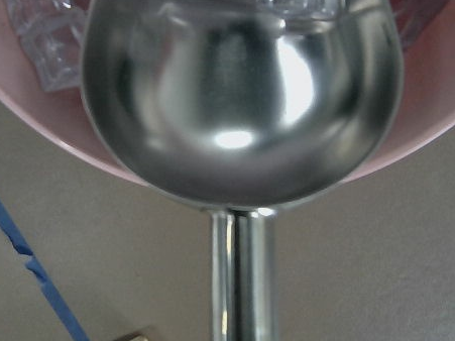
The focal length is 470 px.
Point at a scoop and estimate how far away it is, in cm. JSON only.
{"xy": [241, 108], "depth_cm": 13.0}
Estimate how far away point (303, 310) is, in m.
0.285
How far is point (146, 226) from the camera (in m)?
0.277
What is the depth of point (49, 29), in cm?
16.5
